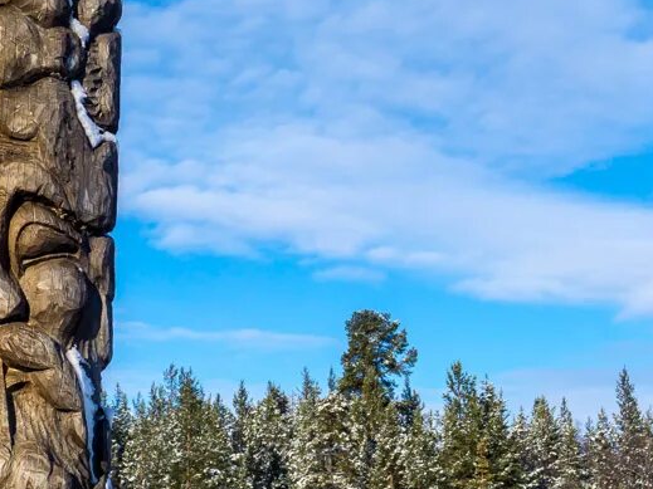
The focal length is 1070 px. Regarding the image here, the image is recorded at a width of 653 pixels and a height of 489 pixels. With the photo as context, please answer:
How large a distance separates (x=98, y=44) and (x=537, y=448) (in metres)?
58.8

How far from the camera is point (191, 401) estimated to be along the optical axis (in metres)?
60.8

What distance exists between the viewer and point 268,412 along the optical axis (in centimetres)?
6466

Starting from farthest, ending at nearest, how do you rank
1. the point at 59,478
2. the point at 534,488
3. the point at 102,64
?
the point at 534,488 → the point at 102,64 → the point at 59,478

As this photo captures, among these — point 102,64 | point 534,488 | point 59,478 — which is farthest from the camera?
point 534,488

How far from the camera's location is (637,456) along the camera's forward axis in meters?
60.0

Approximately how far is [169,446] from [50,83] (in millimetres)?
56164

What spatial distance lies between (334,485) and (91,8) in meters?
47.5

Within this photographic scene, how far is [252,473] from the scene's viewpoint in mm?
61305

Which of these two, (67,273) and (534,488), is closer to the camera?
(67,273)

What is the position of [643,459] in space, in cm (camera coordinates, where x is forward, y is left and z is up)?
(5850, -1768, -1201)

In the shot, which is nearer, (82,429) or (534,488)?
(82,429)

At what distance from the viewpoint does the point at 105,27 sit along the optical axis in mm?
4629

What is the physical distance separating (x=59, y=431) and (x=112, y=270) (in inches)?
30.3

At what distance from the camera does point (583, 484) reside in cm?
5498

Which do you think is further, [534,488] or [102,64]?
[534,488]

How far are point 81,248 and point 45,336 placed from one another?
0.44m

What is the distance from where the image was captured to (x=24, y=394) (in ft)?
12.8

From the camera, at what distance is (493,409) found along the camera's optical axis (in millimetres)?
52622

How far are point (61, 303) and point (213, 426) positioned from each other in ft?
180

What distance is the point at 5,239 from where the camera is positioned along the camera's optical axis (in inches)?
159

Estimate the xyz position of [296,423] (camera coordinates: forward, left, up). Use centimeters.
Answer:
(6395, 179, -1075)

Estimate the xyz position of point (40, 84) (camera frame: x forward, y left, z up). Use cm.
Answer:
(420, 110, 62)
